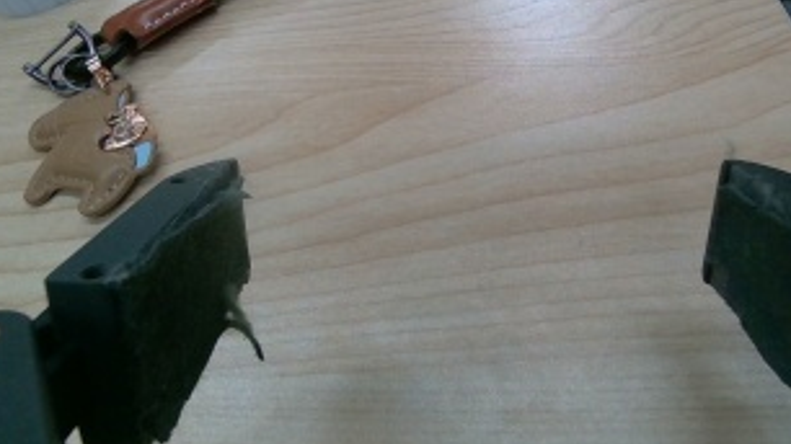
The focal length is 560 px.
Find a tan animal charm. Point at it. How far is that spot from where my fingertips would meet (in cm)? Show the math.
Where the fingertips would meet: at (474, 189), depth ~ 11.2 cm
Tan animal charm: at (94, 135), depth ~ 17.4 cm
Ahead = object depth - fingertip depth = 17.4 - 11.2 = 6.2 cm
Right of the fingertips ~ -11.3 cm
Down from the fingertips ~ -1.3 cm
Total distance = sqrt(ahead**2 + right**2 + down**2) = sqrt(6.2**2 + (-11.3)**2 + (-1.3)**2) = 13.0 cm
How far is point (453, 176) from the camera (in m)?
0.15
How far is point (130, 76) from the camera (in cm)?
19.9
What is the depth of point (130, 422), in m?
0.06
